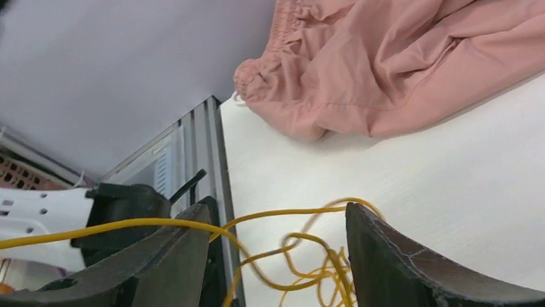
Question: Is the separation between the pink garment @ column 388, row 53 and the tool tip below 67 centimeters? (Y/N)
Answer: Y

